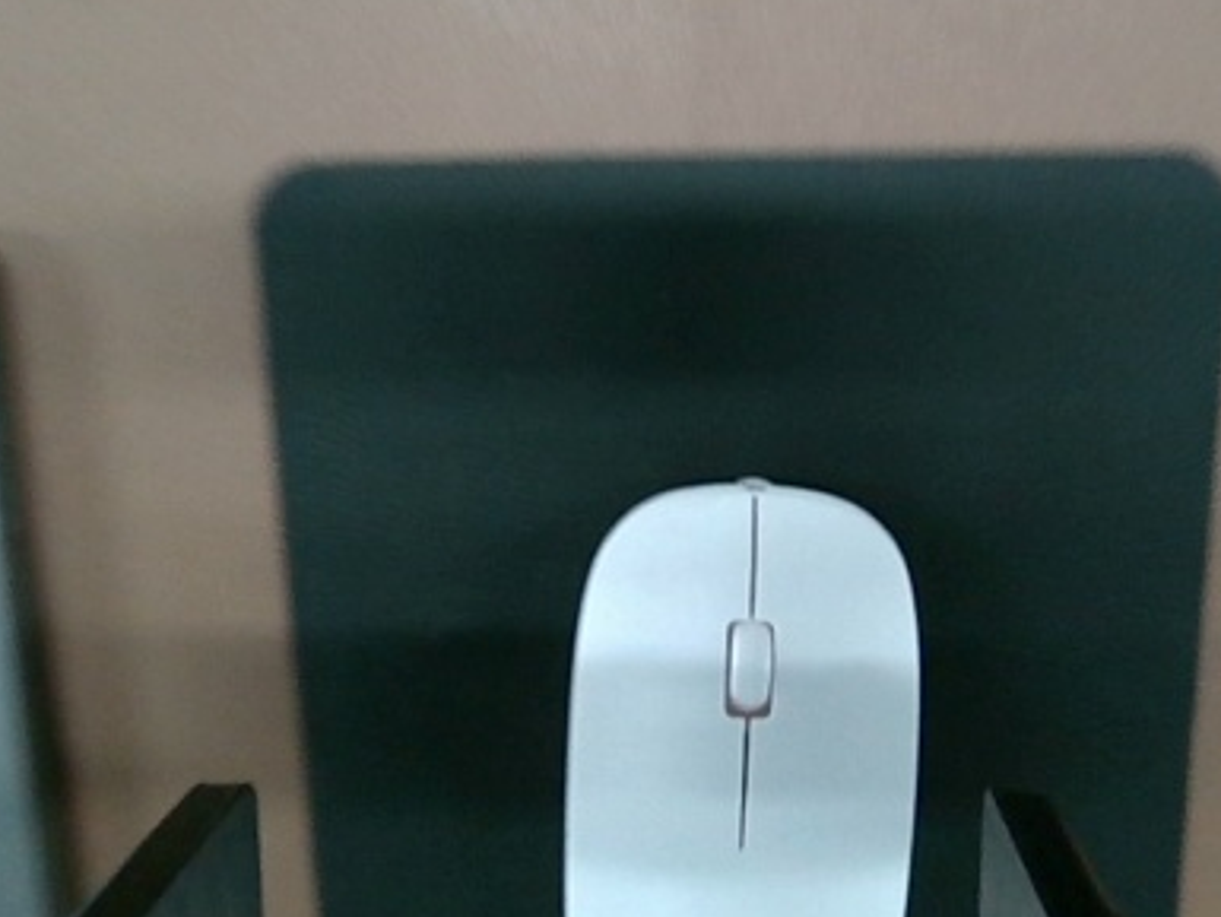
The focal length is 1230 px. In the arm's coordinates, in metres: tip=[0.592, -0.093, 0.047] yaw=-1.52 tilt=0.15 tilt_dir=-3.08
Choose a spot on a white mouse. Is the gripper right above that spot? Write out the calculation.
White mouse: at (746, 769)
Spot straight below the gripper: (640, 652)
Error right in the image ≈ 0.018 m
Error up in the image ≈ -0.022 m
Image right, in the arm's axes = (cos(yaw), sin(yaw)) = (cos(-1.52), sin(-1.52)) = (0.051, -0.999)
Image up, in the arm's axes = (-sin(yaw), cos(yaw)) = (0.999, 0.051)
Move = error right × image right + error up × image up = 0.018 × (0.051, -0.999) + (-0.022) × (0.999, 0.051) = (-0.021, -0.019) m
Target = tip + move = (0.592, -0.093) + (-0.021, -0.019) = (0.571, -0.112) m
Length of the move = √((-0.021)² + (-0.019)²) = 0.028 m
Lined up (within 0.02 m)? 0.028 ≥ 0.02, so no
